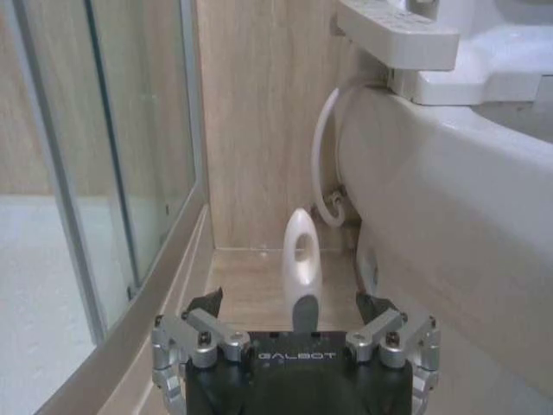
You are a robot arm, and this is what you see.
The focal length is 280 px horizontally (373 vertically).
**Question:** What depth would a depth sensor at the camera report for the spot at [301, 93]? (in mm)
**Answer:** About 736 millimeters.

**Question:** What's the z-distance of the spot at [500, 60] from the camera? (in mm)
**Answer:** About 388 millimeters.

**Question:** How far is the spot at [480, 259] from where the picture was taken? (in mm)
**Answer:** About 302 millimeters.

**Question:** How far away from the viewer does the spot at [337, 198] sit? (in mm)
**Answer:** About 767 millimeters.

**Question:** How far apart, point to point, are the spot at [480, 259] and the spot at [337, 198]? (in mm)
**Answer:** About 474 millimeters.

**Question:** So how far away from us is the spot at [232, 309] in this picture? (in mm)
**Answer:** About 697 millimeters.

